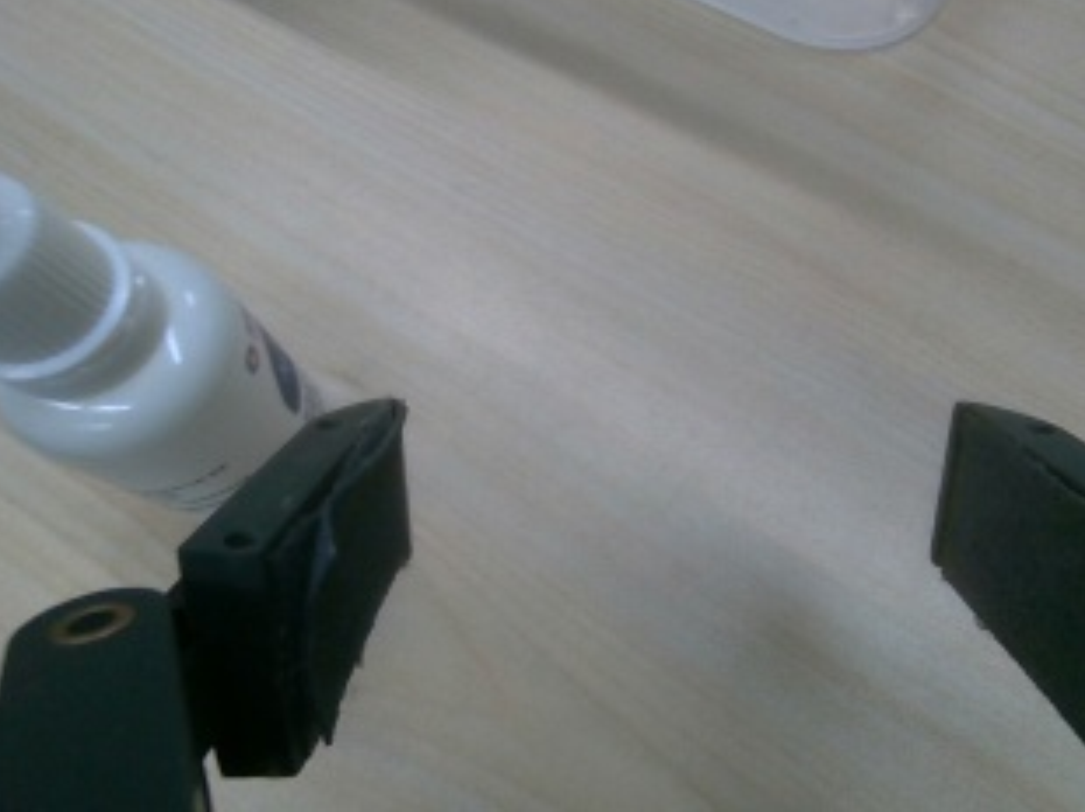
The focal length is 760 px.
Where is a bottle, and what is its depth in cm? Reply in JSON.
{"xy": [106, 365], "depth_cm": 8.5}
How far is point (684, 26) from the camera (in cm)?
18.0
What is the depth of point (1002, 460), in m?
0.085
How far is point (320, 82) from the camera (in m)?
0.173
